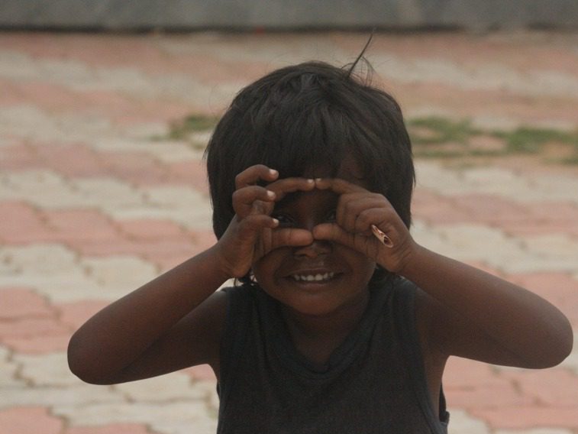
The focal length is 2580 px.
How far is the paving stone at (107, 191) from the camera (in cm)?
1147.7
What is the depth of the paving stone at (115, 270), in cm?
950.0
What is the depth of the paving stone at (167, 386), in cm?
754.7
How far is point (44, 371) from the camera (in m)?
7.762
